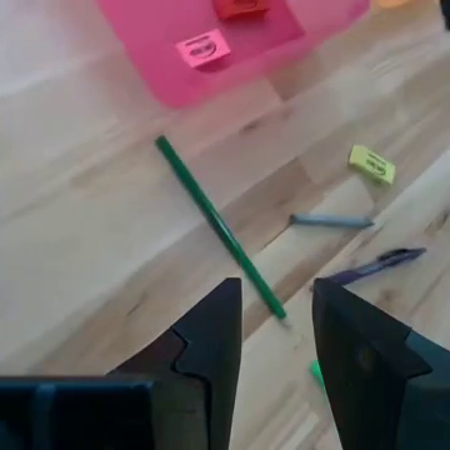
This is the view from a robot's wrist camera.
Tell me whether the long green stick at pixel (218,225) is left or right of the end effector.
left
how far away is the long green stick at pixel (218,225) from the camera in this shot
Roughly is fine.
301 millimetres
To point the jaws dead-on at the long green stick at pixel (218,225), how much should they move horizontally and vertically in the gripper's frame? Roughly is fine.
32 millimetres to the left / 45 millimetres down
